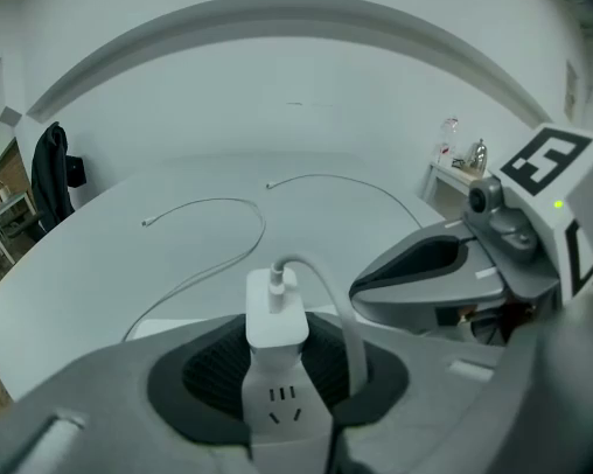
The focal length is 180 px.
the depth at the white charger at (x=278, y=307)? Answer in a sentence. In camera coordinates, the white charger at (x=278, y=307) has a depth of 4.1 in.
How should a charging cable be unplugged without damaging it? Grip the connector, not the cord.
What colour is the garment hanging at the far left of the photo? The garment is black.
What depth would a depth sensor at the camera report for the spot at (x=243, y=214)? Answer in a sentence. The z-distance from the camera to the spot at (x=243, y=214) is 12.6 in.
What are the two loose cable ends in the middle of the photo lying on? They are lying on a white table.
